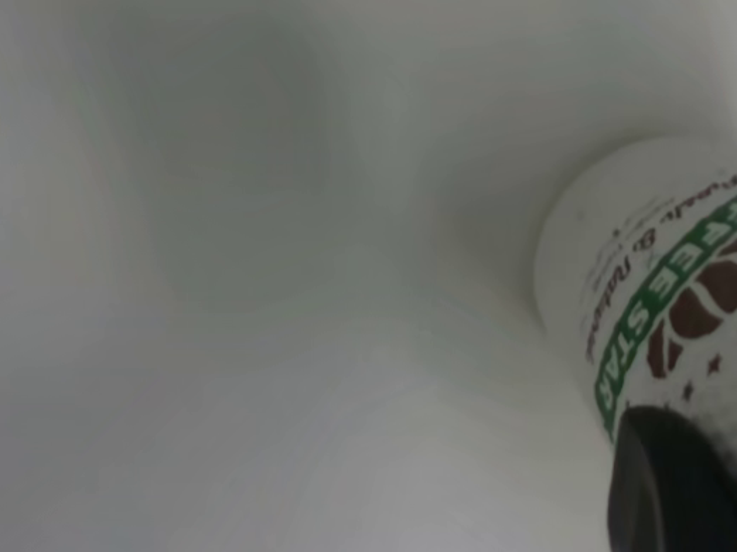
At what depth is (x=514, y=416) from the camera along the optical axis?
9.28 inches

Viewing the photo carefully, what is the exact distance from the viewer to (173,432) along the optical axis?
220 mm

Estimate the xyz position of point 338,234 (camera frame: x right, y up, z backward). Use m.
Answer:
(-0.008, 0.011, -0.218)

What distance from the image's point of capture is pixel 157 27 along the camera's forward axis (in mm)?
203

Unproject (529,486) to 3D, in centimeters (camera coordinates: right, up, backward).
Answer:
(4.4, -5.8, -24.0)

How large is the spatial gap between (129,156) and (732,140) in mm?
154

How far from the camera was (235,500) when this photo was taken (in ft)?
0.74

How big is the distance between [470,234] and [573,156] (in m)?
0.03

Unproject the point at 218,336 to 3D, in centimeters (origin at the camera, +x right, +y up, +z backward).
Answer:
(-3.8, -1.5, -21.7)

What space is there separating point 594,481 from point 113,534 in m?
0.13

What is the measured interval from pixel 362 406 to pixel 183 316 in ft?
0.17

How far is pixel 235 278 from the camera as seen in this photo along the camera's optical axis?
216mm

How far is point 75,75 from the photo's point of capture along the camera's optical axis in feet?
0.66

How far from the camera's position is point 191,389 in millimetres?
219

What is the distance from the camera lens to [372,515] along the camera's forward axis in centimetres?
23.3

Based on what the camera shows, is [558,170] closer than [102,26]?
No

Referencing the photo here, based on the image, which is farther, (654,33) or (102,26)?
(654,33)

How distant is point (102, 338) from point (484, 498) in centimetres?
11.0

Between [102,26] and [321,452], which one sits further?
[321,452]

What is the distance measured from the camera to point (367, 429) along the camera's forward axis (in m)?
0.23

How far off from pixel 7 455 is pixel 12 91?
0.09 metres
